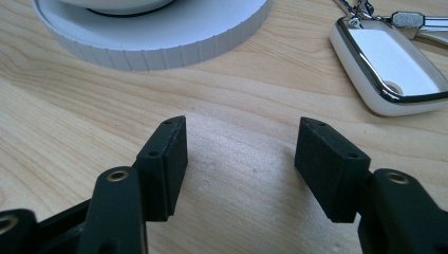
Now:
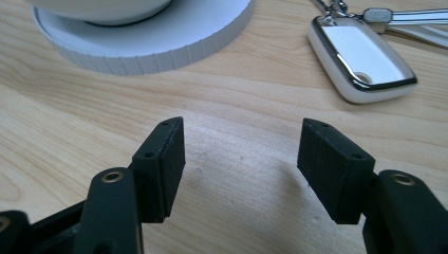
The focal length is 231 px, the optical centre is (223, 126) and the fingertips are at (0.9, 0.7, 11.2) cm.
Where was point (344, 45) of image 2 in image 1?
[371, 51]
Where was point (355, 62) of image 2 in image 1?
[384, 70]
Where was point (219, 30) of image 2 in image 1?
[234, 26]
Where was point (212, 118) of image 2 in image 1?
[223, 123]
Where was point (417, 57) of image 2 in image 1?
out of view
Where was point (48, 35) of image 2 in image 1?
[46, 22]
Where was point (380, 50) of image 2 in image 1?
[412, 58]
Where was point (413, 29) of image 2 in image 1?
[445, 36]
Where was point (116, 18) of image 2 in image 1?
[123, 7]
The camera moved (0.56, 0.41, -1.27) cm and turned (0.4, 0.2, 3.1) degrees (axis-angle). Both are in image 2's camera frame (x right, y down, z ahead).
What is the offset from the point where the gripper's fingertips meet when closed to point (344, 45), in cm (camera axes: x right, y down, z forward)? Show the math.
In image 1: (371, 51)
Lens distortion: small
With the camera's turn undone = (371, 51) rotated by (-0.4, -0.2, -3.1) degrees = (365, 45)
Disparity in x = 365 − 344 = 21 px
Pixels from centre = 365 − 223 = 142 px
Depth = (focal length × move right − pixels from centre × move ahead) / disparity = (231 × 0.56 − 142 × (-1.27)) / 21 = (129.36 − (-180.34)) / 21 = 309.7 / 21 = 14.7 cm
Right of the camera = (x − centre x) × depth / focal length = (344 − 223) × 14.7 / 231 = 7.7 cm
Down from the camera = (y − centre y) × depth / focal length = (45 − 126) × 14.7 / 231 = -5.2 cm
Offset = (right, down, depth) − fingertips = (7.7, -5.2, 14.7) − (0.9, 0.7, 11.2) = (6.8, -5.9, 3.5) cm
If I closed now, would that point be between the fingertips? no
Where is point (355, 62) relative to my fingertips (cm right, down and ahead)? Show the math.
In image 1: (384, 70)
Lens distortion: small
With the camera's turn undone = (384, 70) rotated by (-0.4, -0.2, -3.1) degrees = (379, 63)
Disparity in x = 379 − 355 = 24 px
Pixels from centre = 379 − 223 = 156 px
Depth = (focal length × move right − pixels from centre × move ahead) / disparity = (231 × 0.56 − 156 × (-1.27)) / 24 = (129.36 − (-198.12)) / 24 = 327.48 / 24 = 13.6 cm
Right of the camera = (x − centre x) × depth / focal length = (355 − 223) × 13.6 / 231 = 7.8 cm
Down from the camera = (y − centre y) × depth / focal length = (62 − 126) × 13.6 / 231 = -3.8 cm
Offset = (right, down, depth) − fingertips = (7.8, -3.8, 13.6) − (0.9, 0.7, 11.2) = (6.9, -4.5, 2.4) cm
If I closed now, would that point be between the fingertips? no
